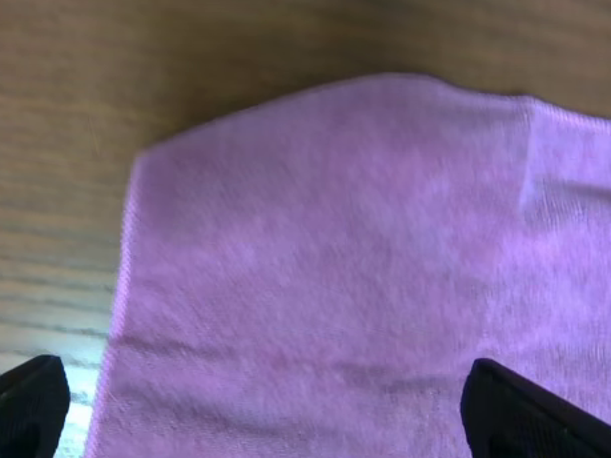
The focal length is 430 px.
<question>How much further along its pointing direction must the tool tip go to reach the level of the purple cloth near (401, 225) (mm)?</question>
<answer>About 114 millimeters</answer>
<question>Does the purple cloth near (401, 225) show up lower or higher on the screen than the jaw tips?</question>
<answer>Higher</answer>
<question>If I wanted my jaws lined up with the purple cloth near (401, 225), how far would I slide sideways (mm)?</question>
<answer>Right: 67 millimeters</answer>
